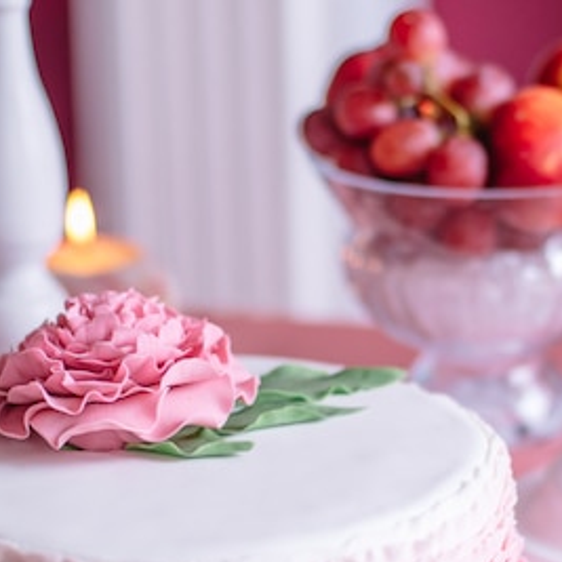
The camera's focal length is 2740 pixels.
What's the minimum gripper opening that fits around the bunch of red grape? roughly 0.11 meters
